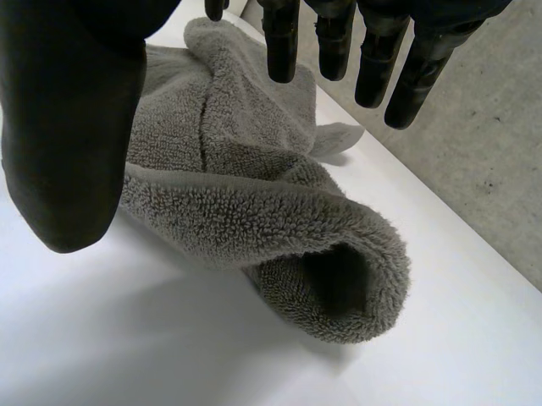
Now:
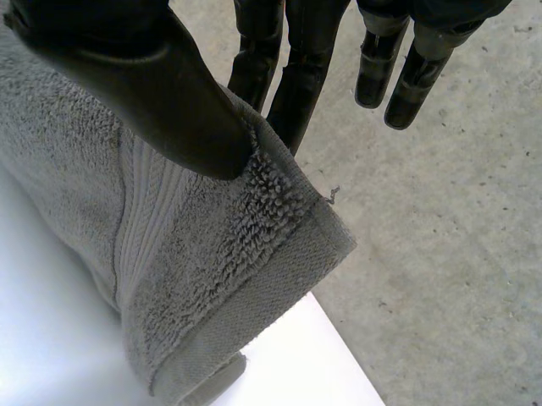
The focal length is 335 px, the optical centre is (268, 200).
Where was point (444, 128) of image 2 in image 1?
out of view
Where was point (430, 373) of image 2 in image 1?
out of view
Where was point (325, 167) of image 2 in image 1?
[503, 113]
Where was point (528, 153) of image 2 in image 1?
out of view
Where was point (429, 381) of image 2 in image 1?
out of view
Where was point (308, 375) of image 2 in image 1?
out of view
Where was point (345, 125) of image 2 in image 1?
[528, 57]
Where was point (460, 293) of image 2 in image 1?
out of view
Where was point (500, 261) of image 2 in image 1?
out of view
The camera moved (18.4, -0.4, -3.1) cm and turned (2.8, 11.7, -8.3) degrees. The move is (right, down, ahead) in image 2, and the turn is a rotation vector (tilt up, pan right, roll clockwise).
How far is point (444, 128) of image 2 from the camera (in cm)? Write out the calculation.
In image 1: out of view, so can't triangulate
Depth by eye: about 58.3 cm
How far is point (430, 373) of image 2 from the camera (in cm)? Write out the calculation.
In image 1: out of view, so can't triangulate
Depth by eye: about 57.3 cm
